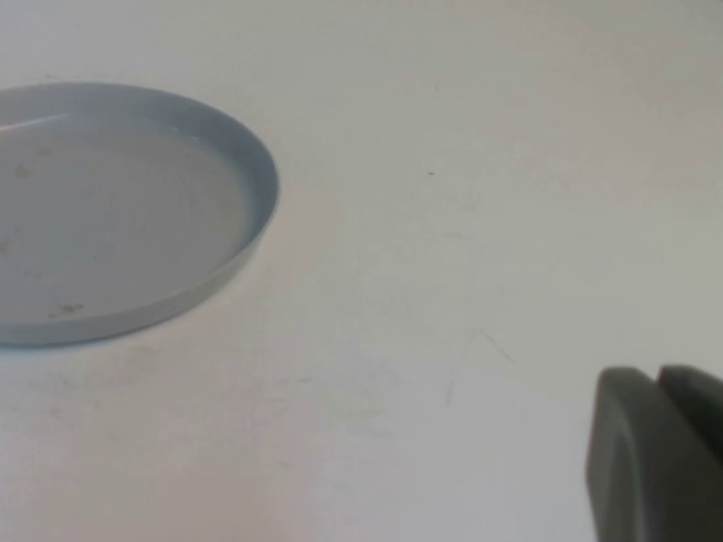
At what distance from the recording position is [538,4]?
650 mm

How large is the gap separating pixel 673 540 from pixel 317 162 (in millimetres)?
369

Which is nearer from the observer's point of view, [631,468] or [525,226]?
[631,468]

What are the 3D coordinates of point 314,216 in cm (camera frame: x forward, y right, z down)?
(38.9, -2.3, -2.6)

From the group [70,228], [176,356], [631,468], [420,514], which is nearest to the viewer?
[631,468]

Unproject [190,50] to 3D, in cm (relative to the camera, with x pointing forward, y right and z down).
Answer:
(51.9, -11.0, -14.2)

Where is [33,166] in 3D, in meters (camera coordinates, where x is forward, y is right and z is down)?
(0.390, -0.159, -0.051)

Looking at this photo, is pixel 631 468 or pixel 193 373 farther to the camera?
pixel 193 373

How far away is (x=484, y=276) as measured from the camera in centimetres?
36.6

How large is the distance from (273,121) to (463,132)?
111 mm

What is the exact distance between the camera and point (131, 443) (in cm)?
27.4

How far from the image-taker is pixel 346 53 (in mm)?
540

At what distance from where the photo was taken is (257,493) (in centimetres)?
26.3

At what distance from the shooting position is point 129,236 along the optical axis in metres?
0.356

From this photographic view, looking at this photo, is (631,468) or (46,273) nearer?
(631,468)

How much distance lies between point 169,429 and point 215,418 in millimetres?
16

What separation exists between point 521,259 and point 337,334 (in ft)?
0.345

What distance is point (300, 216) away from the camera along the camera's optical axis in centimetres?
38.8

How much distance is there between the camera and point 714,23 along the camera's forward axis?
654 mm

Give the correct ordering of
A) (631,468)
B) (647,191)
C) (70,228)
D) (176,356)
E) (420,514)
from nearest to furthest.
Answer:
1. (631,468)
2. (420,514)
3. (176,356)
4. (70,228)
5. (647,191)

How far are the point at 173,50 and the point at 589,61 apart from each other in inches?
11.21

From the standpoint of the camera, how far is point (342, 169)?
0.425 meters

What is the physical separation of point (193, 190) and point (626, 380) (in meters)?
0.306
